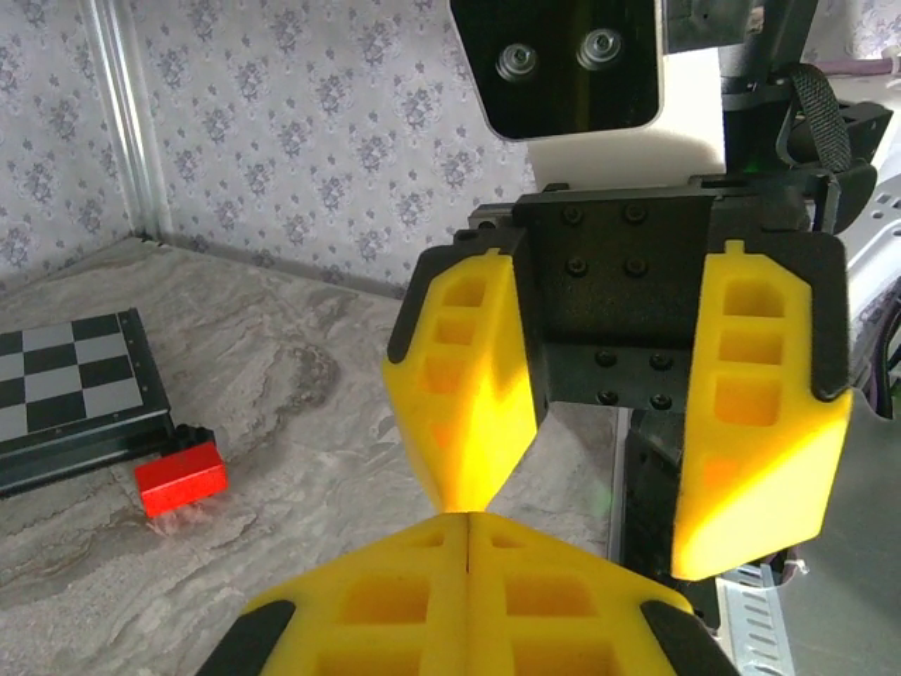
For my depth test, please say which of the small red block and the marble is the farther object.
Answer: The marble
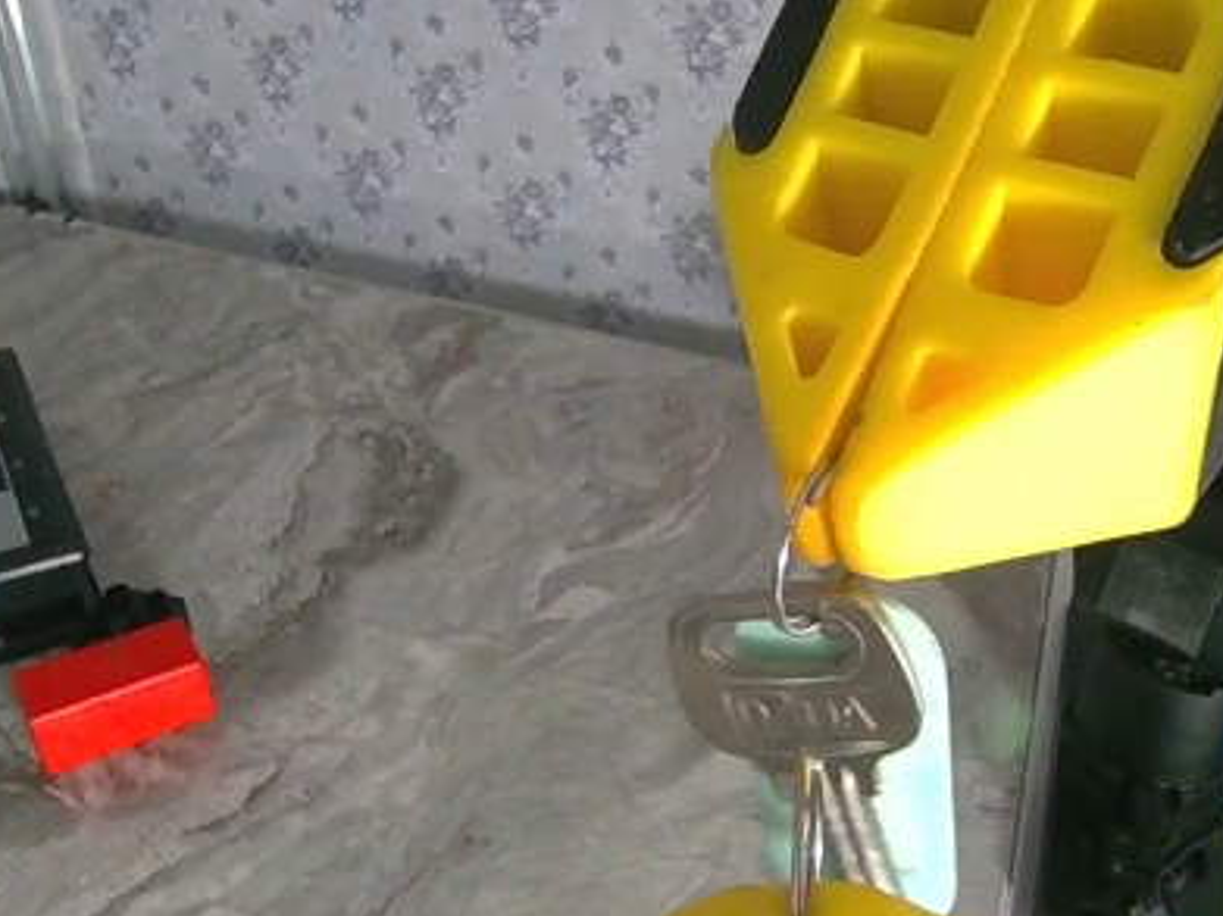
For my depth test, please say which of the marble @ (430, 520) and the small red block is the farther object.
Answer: The marble
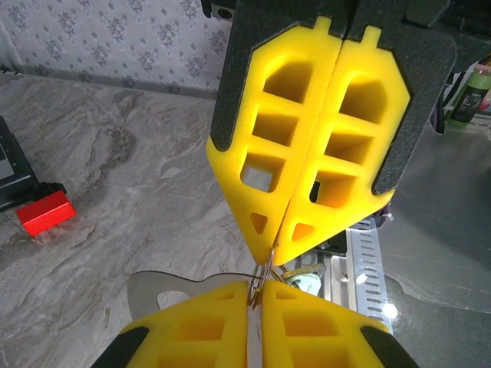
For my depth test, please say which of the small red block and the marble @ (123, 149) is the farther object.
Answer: The marble
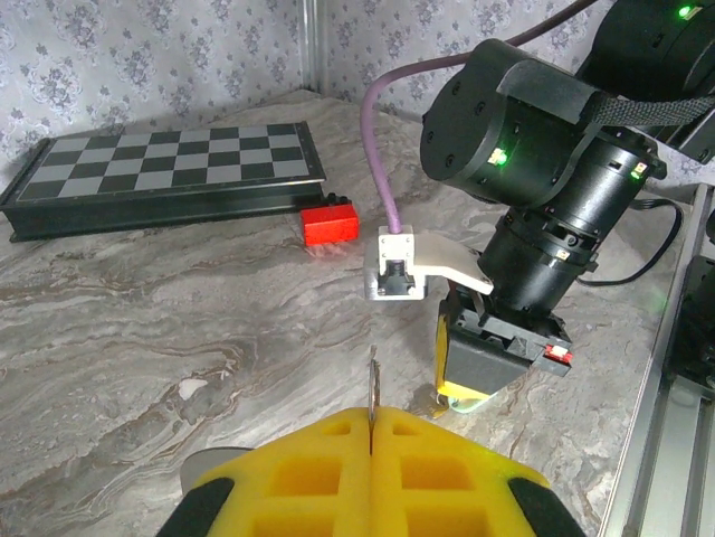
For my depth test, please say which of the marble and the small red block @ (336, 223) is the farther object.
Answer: The small red block
